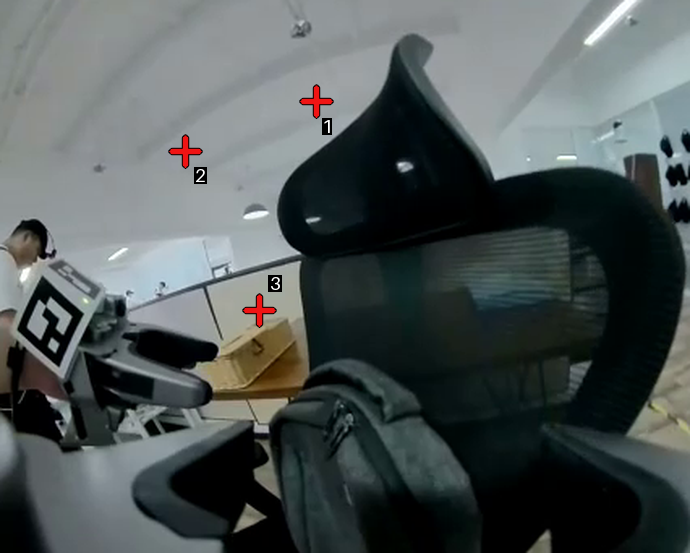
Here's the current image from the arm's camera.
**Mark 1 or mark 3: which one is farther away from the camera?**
mark 1

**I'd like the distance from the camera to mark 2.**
approx. 13.6 feet

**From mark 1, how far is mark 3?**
approx. 13.1 feet

